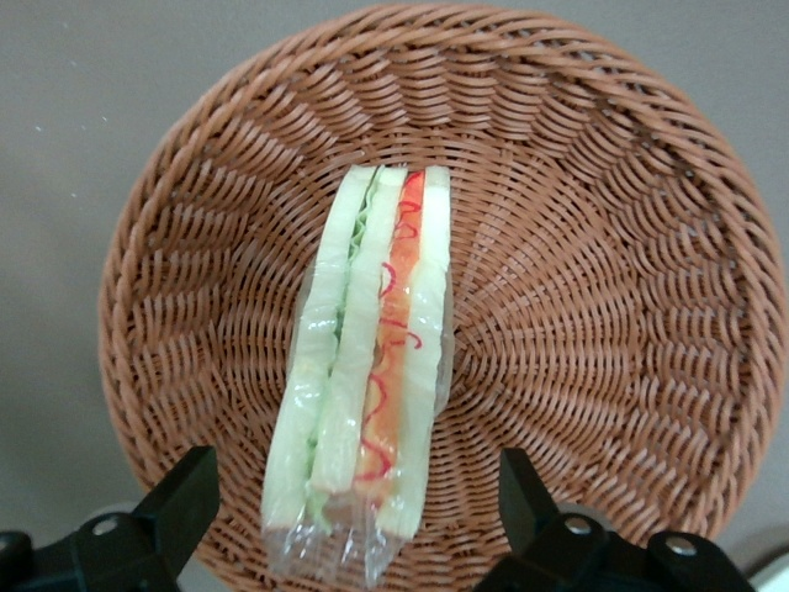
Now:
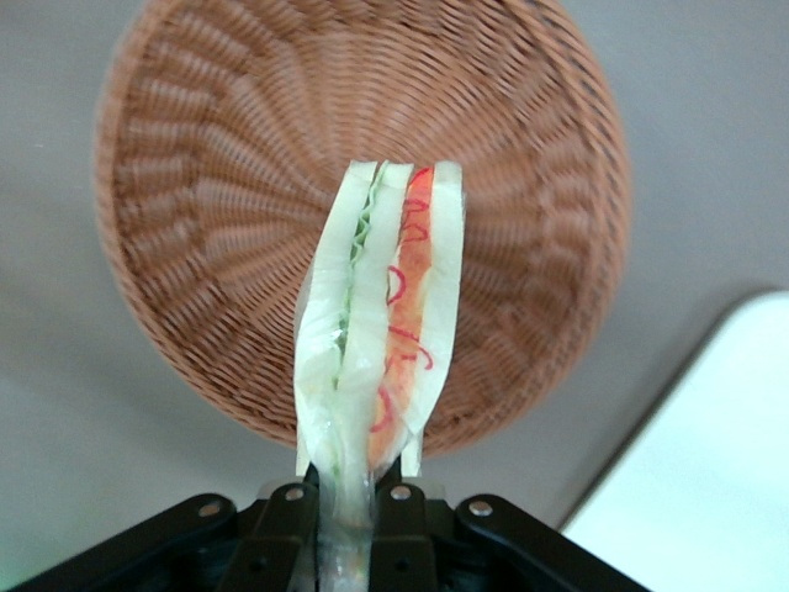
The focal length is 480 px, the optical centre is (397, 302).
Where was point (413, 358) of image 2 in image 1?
moved
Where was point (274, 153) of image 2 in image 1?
hidden
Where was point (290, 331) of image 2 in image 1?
hidden
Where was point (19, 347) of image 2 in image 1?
out of view
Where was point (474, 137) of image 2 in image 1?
[589, 302]
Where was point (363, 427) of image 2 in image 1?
moved
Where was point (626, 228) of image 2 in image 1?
[754, 469]
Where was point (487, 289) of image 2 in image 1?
[548, 465]
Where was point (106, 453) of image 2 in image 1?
out of view
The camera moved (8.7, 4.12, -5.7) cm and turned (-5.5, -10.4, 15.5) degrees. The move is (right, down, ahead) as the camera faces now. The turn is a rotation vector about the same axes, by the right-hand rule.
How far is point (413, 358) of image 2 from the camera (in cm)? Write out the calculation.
Match in image 1: it moved, so can't triangulate
Estimated depth ≈ 14.1 cm
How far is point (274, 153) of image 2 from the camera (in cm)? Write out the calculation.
Match in image 1: hidden, so can't triangulate
Estimated depth ≈ 29.6 cm
